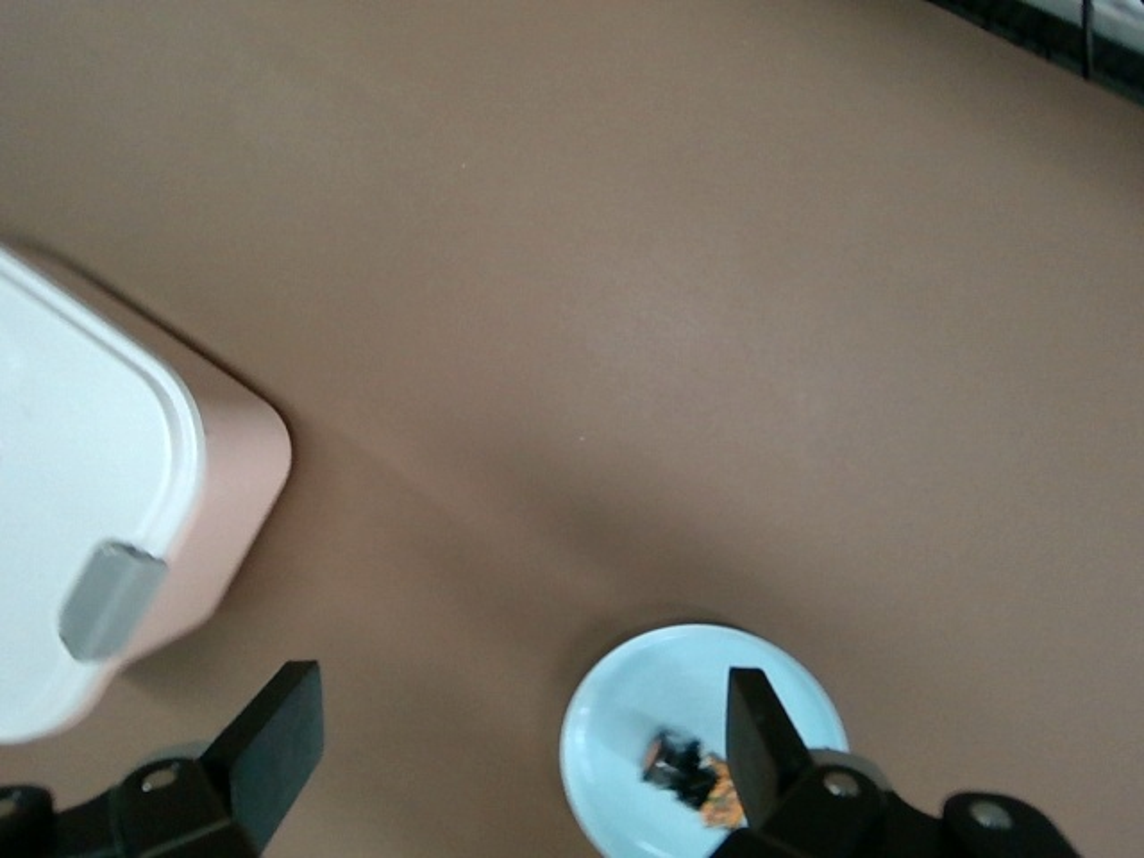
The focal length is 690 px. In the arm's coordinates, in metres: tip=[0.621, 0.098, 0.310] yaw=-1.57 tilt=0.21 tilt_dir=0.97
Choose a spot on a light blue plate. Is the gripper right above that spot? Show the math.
Light blue plate: pixel (665, 678)
Spot straight below the gripper: (637, 520)
Error right in the picture ≈ 0.019 m
Error up in the picture ≈ -0.107 m
Picture right, in the arm's axes = (cos(yaw), sin(yaw)) = (cos(-1.57), sin(-1.57)) = (0.001, -1.000)
Picture up, in the arm's axes = (-sin(yaw), cos(yaw)) = (1.000, 0.001)
Move = error right * picture right + error up * picture up = 0.019 * (0.001, -1.000) + (-0.107) * (1.000, 0.001) = (-0.107, -0.019) m
New position = tip + move = (0.621, 0.098) + (-0.107, -0.019) = (0.514, 0.079) m
Distance to move = sqrt((-0.107)^2 + (-0.019)^2) = 0.109 m
Lined up (within 0.02 m)? 0.109 >= 0.02, so no
